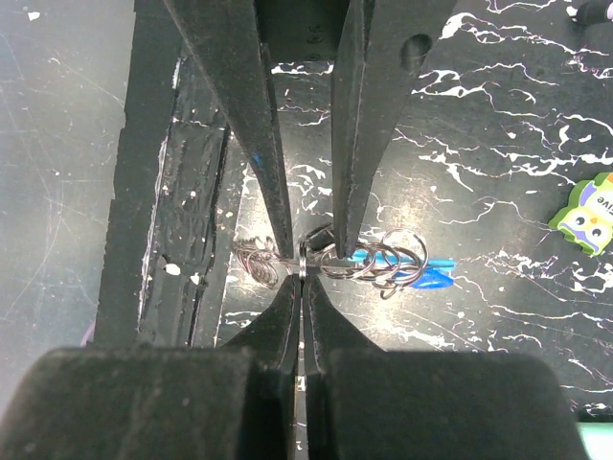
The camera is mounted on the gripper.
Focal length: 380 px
Question: Depth to point (156, 128), please.
A. 76.5 centimeters
B. 41.4 centimeters
C. 141.3 centimeters
D. 22.4 centimeters
Answer: B

Question: Depth to point (483, 16), please.
A. 3.8 centimeters
B. 8.1 centimeters
C. 17.1 centimeters
D. 36.0 centimeters
Answer: D

Question: Depth to point (206, 310), please.
A. 43.7 centimeters
B. 80.7 centimeters
C. 23.7 centimeters
D. 12.8 centimeters
Answer: A

Question: Depth to point (132, 320), please.
A. 12.7 centimeters
B. 29.4 centimeters
C. 19.4 centimeters
D. 44.7 centimeters
Answer: D

